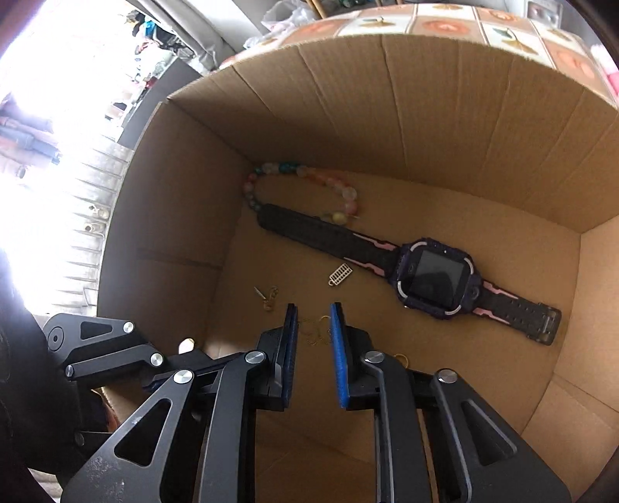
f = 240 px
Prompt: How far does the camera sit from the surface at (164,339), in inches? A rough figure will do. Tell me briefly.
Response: The camera is 6 in from the surface at (164,339).

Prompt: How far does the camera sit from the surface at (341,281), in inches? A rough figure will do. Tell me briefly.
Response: The camera is 6 in from the surface at (341,281).

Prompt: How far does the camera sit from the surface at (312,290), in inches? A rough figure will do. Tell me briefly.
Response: The camera is 7 in from the surface at (312,290).

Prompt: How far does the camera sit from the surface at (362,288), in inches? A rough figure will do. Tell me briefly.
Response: The camera is 6 in from the surface at (362,288).

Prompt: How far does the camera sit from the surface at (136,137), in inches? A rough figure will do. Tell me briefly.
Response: The camera is 34 in from the surface at (136,137).

